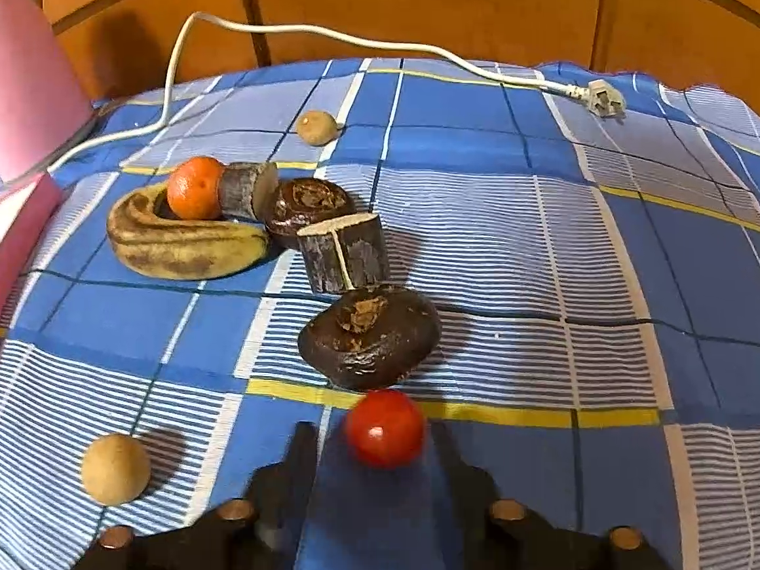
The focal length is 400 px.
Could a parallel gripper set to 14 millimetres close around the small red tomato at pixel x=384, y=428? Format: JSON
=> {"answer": false}
